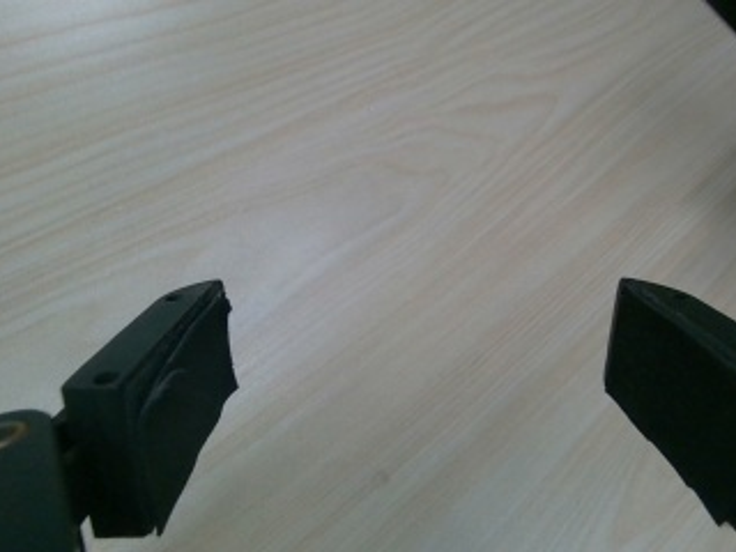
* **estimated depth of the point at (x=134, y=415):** 66 millimetres.
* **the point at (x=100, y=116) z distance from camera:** 197 millimetres.
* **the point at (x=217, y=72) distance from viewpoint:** 219 millimetres.
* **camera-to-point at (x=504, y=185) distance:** 243 millimetres.
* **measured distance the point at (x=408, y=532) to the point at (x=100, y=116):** 196 millimetres.
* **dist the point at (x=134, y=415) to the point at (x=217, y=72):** 191 millimetres.
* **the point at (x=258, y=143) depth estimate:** 212 millimetres.
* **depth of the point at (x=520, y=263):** 229 millimetres.
